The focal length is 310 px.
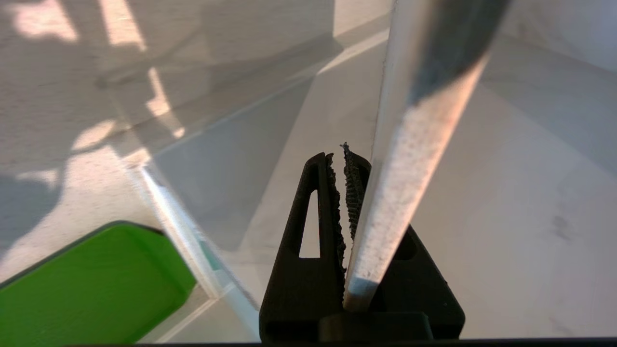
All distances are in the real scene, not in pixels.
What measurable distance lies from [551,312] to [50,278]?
1.807ft

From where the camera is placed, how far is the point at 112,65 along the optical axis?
1.041ft

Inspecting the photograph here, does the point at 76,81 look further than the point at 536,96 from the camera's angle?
No

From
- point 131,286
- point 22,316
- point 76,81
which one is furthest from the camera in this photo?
point 131,286

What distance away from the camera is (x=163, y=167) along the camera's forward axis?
0.348 metres

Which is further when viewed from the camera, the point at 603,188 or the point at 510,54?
the point at 510,54

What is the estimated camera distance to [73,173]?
35.1 cm

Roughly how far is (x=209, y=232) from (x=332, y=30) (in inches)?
15.48

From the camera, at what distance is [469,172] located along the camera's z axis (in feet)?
1.160

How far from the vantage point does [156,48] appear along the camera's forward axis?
1.114 ft

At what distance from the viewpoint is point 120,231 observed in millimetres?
438

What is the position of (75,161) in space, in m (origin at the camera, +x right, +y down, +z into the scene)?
(-0.261, -0.015, 0.345)

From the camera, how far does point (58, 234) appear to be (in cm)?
37.8

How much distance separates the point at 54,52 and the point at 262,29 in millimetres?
238

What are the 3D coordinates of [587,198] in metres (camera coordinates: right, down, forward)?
(0.306, 0.026, 0.337)

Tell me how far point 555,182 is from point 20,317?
26.03 inches

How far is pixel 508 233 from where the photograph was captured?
306 millimetres

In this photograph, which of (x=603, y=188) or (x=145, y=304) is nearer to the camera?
(x=603, y=188)

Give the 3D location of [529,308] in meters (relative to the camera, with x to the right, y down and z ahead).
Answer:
(0.188, 0.114, 0.262)

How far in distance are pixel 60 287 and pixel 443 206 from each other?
1.598ft

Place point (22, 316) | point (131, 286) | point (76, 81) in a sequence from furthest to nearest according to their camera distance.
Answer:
point (131, 286)
point (22, 316)
point (76, 81)

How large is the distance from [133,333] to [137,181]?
1.082 feet

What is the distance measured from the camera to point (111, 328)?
0.490m
